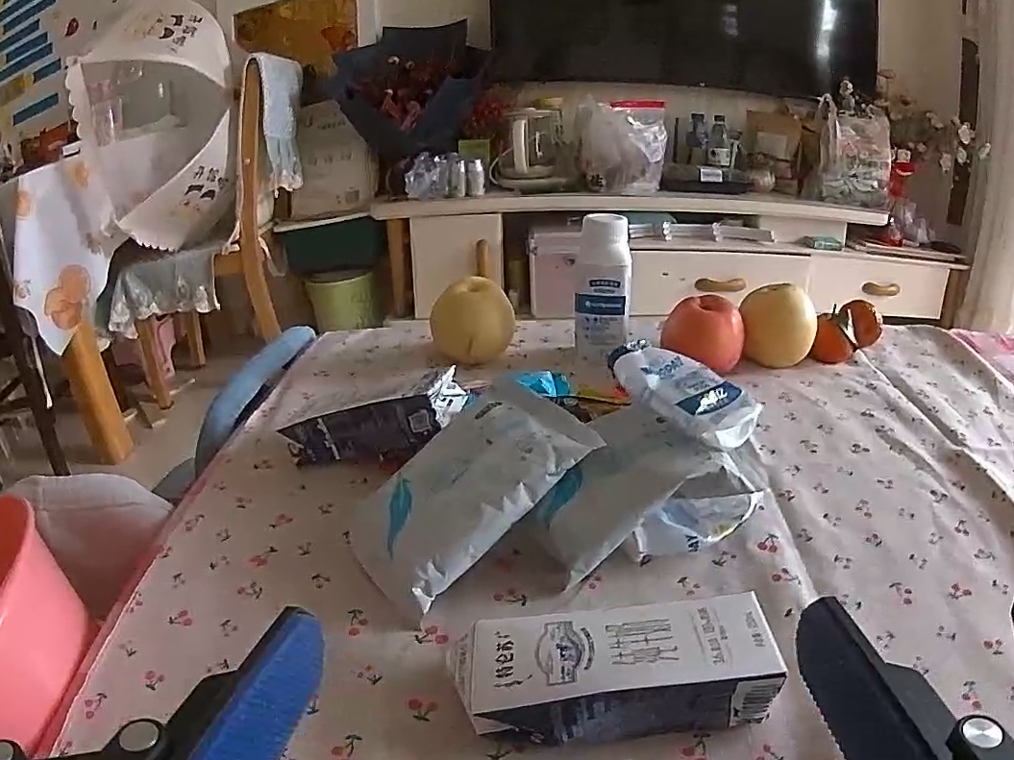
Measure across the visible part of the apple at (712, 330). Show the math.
Real span ≈ 6.9 cm
Edge pixels: (671, 311), (743, 345)
Span in the image = √((743 − 671)² + (345 − 311)²) = 80 px
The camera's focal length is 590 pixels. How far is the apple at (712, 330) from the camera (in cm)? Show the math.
Depth = focal length × real span ÷ span in the image = 590 × 6.9 ÷ 80 = 50.9 cm
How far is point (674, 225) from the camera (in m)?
1.52
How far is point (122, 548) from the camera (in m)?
0.35
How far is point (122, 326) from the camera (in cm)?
122.7
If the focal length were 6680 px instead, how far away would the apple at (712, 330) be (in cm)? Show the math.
Depth = focal length × real span ÷ span in the image = 6680 × 6.9 ÷ 80 = 576.1 cm
